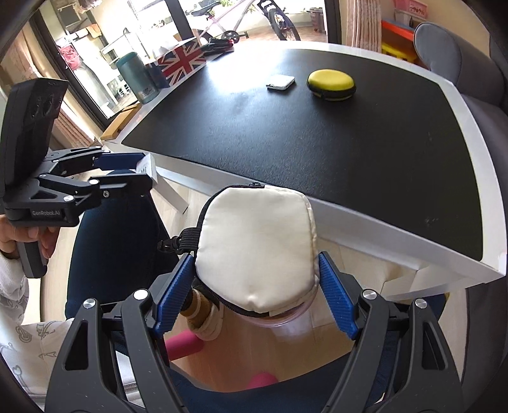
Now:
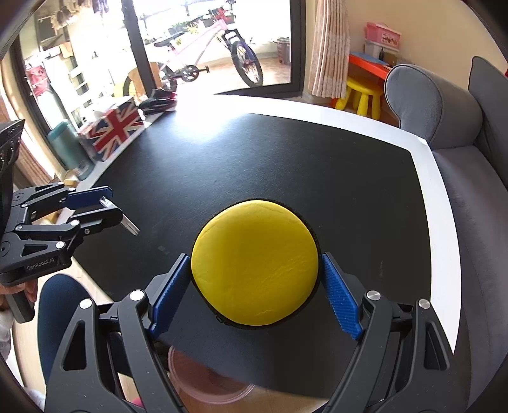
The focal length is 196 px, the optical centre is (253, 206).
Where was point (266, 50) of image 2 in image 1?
[300, 20]
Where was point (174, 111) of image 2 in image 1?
[232, 52]
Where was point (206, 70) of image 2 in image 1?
[246, 35]
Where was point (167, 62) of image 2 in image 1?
[206, 29]
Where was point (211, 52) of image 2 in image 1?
[247, 21]
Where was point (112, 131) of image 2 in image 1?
[178, 62]
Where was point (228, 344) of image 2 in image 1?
[323, 171]
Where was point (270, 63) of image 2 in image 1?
[305, 31]
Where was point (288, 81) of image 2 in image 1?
hidden
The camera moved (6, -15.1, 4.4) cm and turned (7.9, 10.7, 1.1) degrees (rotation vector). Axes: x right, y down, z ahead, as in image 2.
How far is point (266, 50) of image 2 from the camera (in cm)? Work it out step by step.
Match in image 1: (300, 20)
Lens distortion: too large to triangulate
Depth by eye ≈ 200.2 cm
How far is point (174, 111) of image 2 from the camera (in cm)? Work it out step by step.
Match in image 1: (232, 52)
Lens distortion: too large to triangulate
Depth by eye ≈ 46.6 cm
